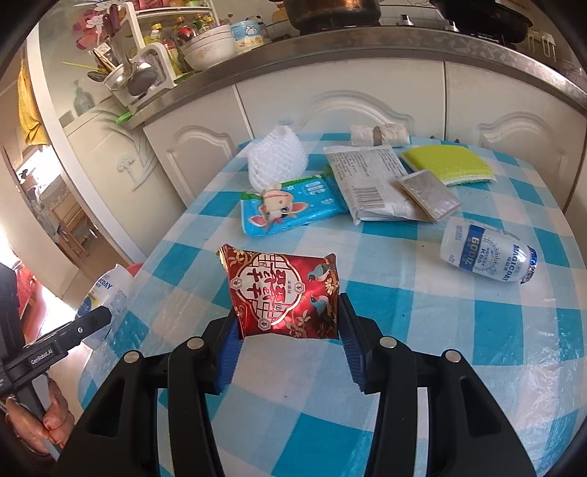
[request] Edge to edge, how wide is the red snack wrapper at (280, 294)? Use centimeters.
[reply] I'd estimate 5.6 cm.
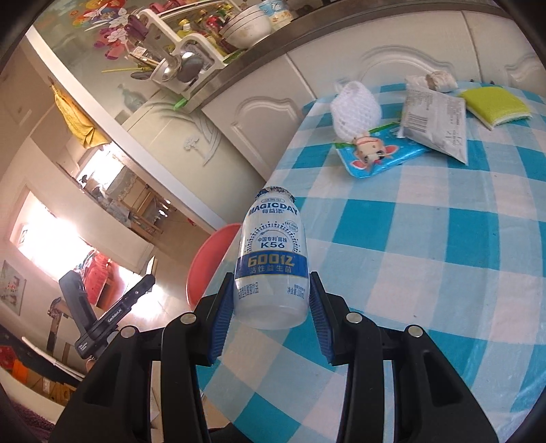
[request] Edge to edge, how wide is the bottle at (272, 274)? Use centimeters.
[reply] I'd estimate 3.7 cm.
